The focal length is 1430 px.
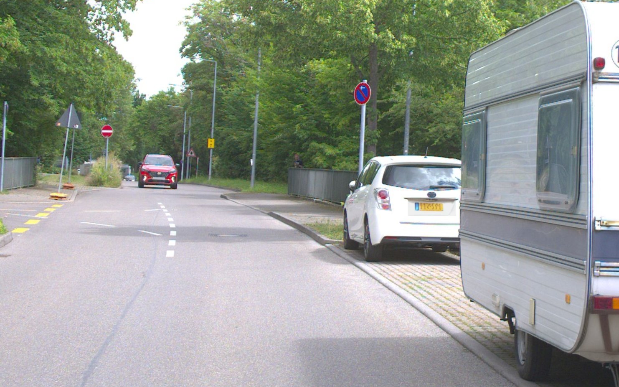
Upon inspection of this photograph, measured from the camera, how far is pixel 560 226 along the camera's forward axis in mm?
8762

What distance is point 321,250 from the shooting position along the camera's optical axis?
80.3 feet

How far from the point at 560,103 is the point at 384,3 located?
17500 millimetres

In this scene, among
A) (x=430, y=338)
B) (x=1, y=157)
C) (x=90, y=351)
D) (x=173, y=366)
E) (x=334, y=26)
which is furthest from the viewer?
(x=1, y=157)

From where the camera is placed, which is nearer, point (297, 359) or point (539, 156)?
point (539, 156)

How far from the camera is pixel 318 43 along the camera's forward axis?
29440 millimetres

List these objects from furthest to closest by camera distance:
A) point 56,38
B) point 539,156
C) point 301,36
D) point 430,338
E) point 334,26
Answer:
point 56,38
point 301,36
point 334,26
point 430,338
point 539,156

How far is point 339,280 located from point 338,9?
30.4 feet

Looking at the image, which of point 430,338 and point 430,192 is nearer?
point 430,338

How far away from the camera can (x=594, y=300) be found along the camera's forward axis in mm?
7854

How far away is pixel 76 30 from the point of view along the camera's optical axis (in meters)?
52.0

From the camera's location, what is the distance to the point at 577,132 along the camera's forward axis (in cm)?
857

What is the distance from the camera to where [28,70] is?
2019 inches

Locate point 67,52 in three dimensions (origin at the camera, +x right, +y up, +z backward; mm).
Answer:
(-8180, 4729, -48380)

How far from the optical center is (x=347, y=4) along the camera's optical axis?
1039 inches

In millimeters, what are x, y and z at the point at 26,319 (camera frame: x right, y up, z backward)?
(-2722, -1198, -13772)

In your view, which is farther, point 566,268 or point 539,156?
point 539,156

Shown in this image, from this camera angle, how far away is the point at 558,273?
344 inches

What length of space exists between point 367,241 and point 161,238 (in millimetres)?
4922

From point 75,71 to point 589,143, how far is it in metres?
44.8

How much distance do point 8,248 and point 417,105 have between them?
15378mm

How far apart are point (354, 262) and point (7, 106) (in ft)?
90.7

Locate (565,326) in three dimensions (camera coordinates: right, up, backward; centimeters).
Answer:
(151, -78, -845)
